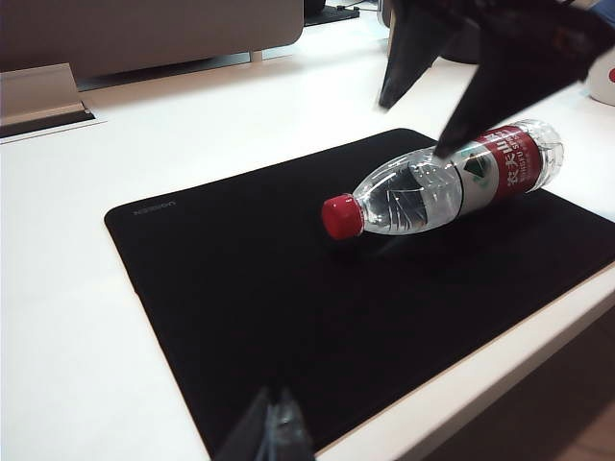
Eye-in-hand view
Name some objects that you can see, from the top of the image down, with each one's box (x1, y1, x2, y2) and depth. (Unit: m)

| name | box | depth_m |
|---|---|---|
| gray desk divider panel | [0, 0, 304, 78] | 0.645 |
| plastic water bottle | [322, 120, 563, 239] | 0.330 |
| black desk mat | [106, 130, 615, 455] | 0.309 |

